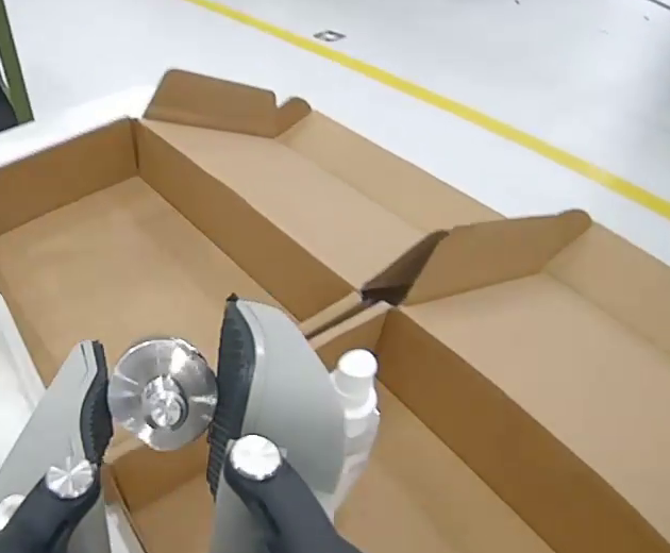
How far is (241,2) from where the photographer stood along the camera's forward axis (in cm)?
278.9

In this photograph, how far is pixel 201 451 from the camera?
299 mm

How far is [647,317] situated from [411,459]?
0.797 ft

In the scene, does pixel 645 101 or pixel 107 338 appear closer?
pixel 107 338

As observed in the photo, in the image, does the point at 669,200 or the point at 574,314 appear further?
the point at 669,200

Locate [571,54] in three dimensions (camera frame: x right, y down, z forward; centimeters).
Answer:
(96.2, -92.7, 254.4)

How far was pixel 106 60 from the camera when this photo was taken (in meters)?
2.19

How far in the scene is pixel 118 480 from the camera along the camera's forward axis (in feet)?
0.84

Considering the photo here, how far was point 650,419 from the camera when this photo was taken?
354 mm

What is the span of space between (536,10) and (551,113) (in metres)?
1.08

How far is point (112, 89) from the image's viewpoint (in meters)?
1.99

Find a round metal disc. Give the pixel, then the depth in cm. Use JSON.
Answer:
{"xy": [158, 406], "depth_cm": 10.4}

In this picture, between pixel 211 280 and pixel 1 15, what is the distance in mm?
614

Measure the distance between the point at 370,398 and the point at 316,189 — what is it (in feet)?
1.05

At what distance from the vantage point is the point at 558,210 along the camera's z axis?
171.0cm

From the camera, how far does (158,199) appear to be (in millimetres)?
509

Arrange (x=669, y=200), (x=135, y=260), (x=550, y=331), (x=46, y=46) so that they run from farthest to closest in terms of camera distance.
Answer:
(x=46, y=46), (x=669, y=200), (x=135, y=260), (x=550, y=331)

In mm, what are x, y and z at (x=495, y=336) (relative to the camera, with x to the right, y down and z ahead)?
(99, 39, 365)
